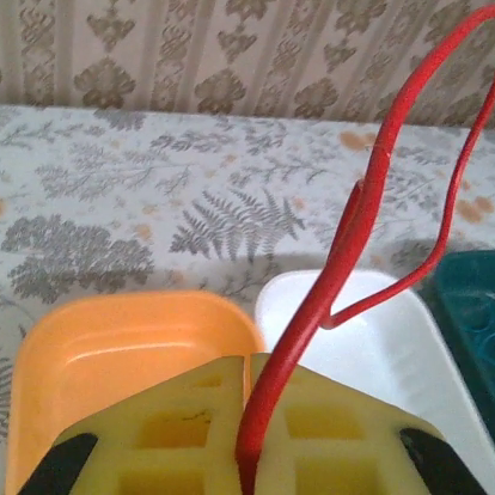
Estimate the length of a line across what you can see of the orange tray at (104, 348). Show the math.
Physical size ≈ 15.1 cm
Edges: (9, 417), (217, 296)
Size in pixels = √((217 - 9)² + (417 - 296)²) = 241 px
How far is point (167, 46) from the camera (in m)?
0.516
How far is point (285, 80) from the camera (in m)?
0.603
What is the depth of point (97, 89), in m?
0.534
